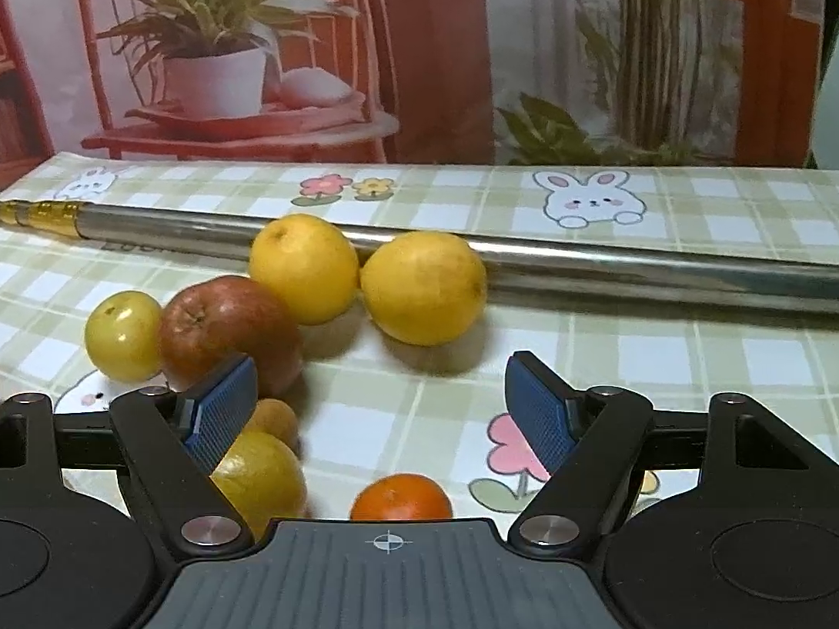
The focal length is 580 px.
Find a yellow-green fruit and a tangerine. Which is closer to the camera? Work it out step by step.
Yellow-green fruit: at (422, 285), depth ≈ 25.8 cm
Tangerine: at (397, 497), depth ≈ 18.1 cm
Depths: 18.1 < 25.8
Answer: tangerine
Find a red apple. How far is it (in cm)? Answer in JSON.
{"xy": [225, 316], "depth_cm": 23.3}
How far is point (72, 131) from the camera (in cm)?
77.4
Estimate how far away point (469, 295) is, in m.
0.261
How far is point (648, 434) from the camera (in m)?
0.085
